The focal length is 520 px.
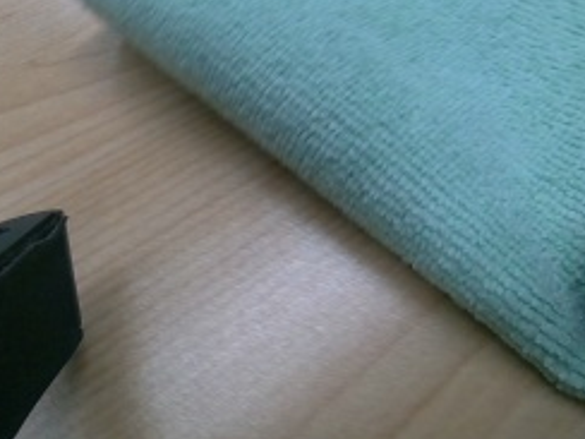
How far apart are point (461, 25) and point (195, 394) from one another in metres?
0.09

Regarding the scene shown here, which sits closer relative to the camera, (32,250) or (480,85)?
(32,250)

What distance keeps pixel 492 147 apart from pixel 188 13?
0.06 meters

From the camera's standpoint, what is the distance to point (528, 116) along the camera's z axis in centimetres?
10.1

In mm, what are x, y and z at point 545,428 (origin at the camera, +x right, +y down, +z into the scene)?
(45, 37, 90)

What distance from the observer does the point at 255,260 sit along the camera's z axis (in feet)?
0.34

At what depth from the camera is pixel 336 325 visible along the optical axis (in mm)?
99

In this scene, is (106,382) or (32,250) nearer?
(32,250)

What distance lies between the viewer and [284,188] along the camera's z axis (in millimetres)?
112

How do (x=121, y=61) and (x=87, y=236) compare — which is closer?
(x=87, y=236)

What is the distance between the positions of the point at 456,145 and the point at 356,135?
0.02 m

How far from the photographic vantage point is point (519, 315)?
8.5cm

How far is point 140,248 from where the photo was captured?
0.349 feet

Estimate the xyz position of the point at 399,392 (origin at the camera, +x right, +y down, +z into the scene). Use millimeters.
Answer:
(19, 31, 93)

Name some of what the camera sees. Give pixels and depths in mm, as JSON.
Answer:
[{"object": "cloth", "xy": [511, 116], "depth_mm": 101}]

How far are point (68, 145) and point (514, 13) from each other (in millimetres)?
104

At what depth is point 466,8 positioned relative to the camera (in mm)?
116

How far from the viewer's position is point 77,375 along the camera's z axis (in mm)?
96
